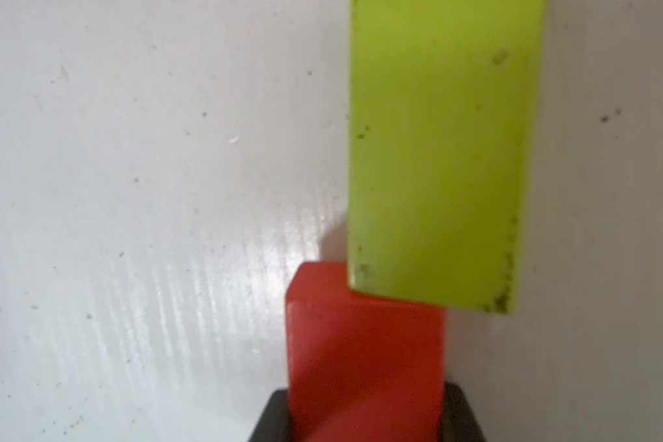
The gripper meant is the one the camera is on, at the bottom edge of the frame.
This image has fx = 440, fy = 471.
Input: Tell me whether the green block at (444,104) is left or right of the end effector.
Output: right
Input: Please report the distance between the fingertips and the red block at (362,340).
Output: 0.026 metres
Input: Robot, how far forward along the gripper's pointing direction is the green block at (444,104) from your fingertips?
Output: 0.007 metres
